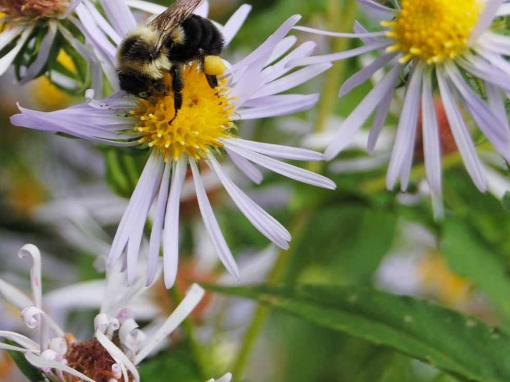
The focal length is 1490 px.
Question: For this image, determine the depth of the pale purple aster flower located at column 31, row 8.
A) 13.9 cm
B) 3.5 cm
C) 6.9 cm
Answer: A

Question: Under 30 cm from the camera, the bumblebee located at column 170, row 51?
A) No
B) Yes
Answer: B

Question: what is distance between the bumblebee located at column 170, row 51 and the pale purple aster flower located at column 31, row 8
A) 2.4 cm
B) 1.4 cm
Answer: B

